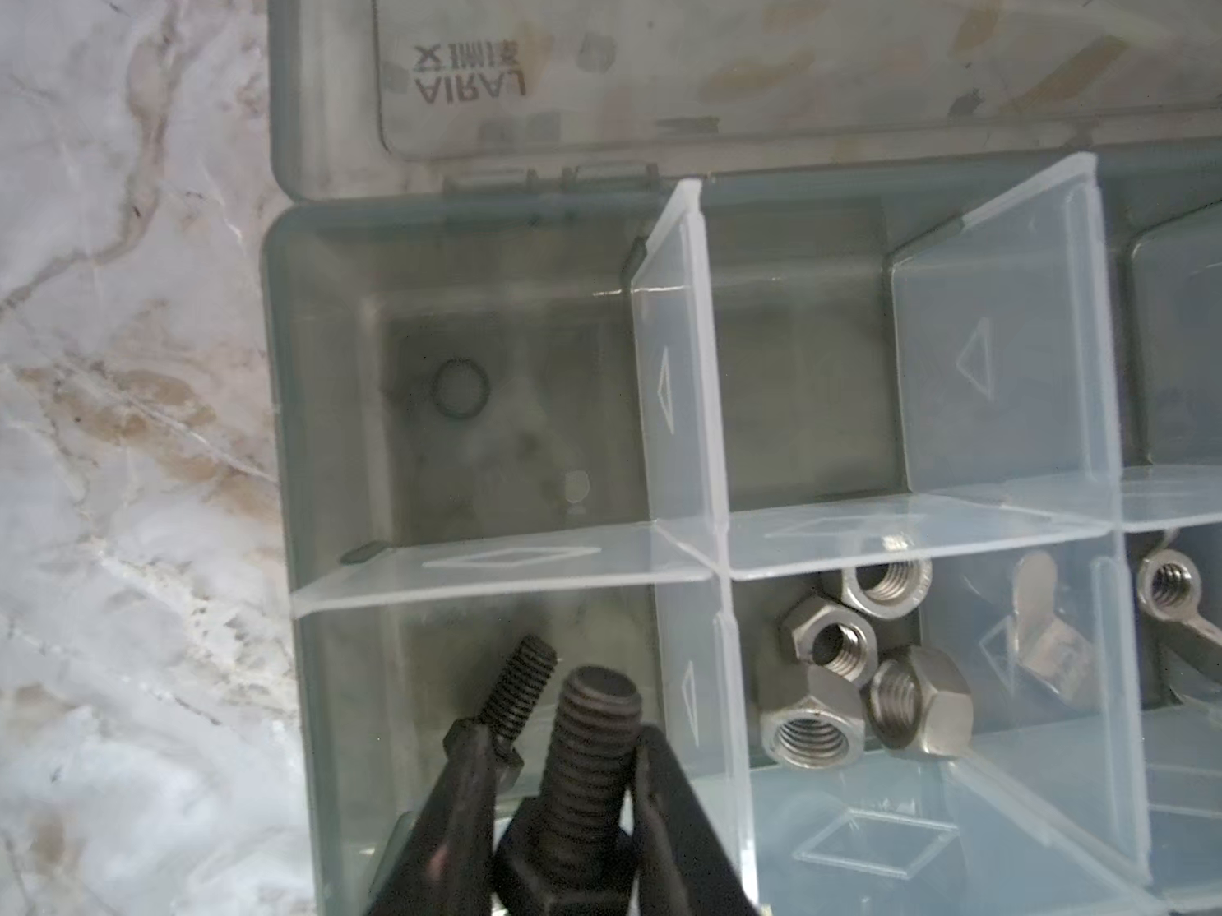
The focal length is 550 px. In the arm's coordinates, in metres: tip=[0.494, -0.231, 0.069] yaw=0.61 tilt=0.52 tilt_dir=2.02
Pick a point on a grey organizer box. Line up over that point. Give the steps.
Grey organizer box: at (636, 393)
Spot straight below the gripper: (568, 755)
Gap right in the picture ≈ 0.023 m
Gap up in the picture ≈ 0.064 m
Picture right, in the arm's axes = (cos(yaw), sin(yaw)) = (cos(0.61), sin(0.61)) = (0.820, 0.573)
Picture up, in the arm's axes = (-sin(yaw), cos(yaw)) = (-0.573, 0.820)
Move = gap right × picture right + gap up × picture up = 0.023 × (0.820, 0.573) + 0.064 × (-0.573, 0.820) = (-0.018, 0.066) m
New position = tip + move = (0.494, -0.231) + (-0.018, 0.066) = (0.476, -0.165) m
Distance to move = √((-0.018)² + 0.066²) = 0.068 m
Lined up before moving (within 0.02 m)? 0.068 ≥ 0.02, so no
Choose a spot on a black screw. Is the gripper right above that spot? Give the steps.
Black screw: at (586, 777)
Spot straight below the gripper: (568, 755)
Gap right in the picture ≈ 0.001 m
Gap up in the picture ≈ 0.004 m
Picture right, in the arm's axes = (cos(yaw), sin(yaw)) = (cos(0.61), sin(0.61)) = (0.820, 0.573)
Picture up, in the arm's axes = (-sin(yaw), cos(yaw)) = (-0.573, 0.820)
Move = gap right × picture right + gap up × picture up = 0.001 × (0.820, 0.573) + 0.004 × (-0.573, 0.820) = (-0.001, 0.004) m
New position = tip + move = (0.494, -0.231) + (-0.001, 0.004) = (0.493, -0.227) m
Distance to move = √((-0.001)² + 0.004²) = 0.004 m
Lined up (within 0.02 m)? 0.004 < 0.02, so yes
